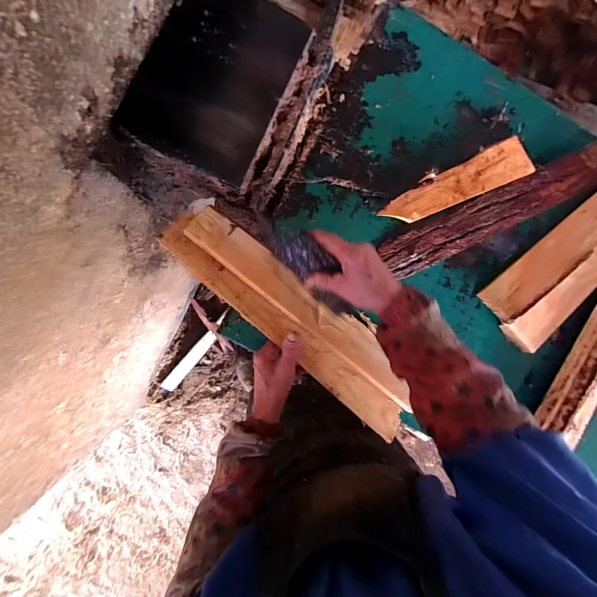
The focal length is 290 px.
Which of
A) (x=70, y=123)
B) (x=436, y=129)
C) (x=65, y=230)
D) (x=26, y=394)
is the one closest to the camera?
(x=70, y=123)

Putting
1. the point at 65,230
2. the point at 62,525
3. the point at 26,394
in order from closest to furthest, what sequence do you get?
the point at 65,230 → the point at 26,394 → the point at 62,525

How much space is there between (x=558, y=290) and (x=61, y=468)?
110.2cm

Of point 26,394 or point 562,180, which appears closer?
point 26,394

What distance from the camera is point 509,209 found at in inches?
20.59

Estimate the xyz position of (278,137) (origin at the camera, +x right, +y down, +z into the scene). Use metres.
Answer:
(-0.033, -0.268, 0.485)

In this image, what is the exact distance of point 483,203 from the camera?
1.700 feet

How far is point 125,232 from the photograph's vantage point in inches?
19.37

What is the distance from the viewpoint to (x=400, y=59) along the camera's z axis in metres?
0.511

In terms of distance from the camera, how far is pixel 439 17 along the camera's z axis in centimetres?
103.9

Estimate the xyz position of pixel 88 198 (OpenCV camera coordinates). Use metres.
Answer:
(-0.271, -0.129, 0.376)

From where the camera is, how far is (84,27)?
0.885 feet

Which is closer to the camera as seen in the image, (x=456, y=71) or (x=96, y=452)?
(x=456, y=71)

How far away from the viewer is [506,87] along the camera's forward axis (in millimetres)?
532

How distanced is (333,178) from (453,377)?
0.356 m

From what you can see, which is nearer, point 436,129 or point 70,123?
point 70,123

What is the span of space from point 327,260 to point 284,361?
0.535 ft

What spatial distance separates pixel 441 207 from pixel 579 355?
363mm

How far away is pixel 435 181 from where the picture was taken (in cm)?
50.2

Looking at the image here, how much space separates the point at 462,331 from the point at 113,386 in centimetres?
83.4

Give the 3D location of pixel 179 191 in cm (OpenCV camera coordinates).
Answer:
(-21.4, -19.3, 52.3)

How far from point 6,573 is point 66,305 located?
142.6 cm

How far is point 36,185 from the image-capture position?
299mm
